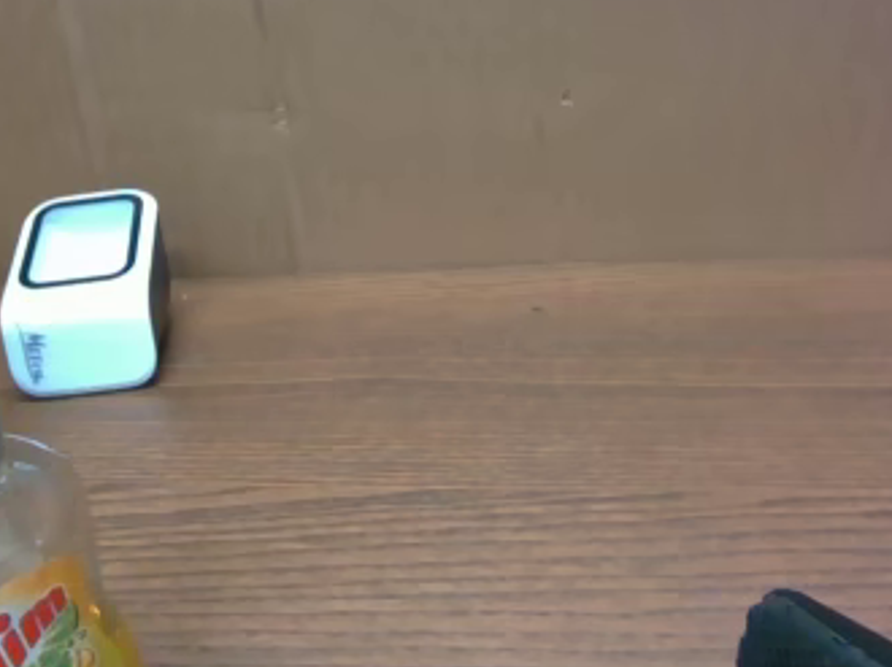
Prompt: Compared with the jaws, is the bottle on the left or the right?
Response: Left

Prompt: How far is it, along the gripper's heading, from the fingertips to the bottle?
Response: 0.094 m

